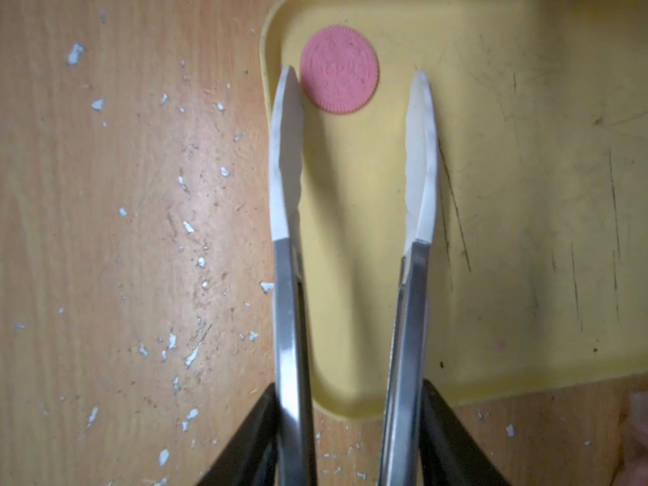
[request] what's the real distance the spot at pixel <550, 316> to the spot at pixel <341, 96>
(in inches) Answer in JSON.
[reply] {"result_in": 7.1}
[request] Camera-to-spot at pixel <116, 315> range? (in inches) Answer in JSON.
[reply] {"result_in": 6.4}
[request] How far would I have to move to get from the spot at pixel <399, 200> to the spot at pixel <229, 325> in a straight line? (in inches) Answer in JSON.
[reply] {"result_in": 4.8}
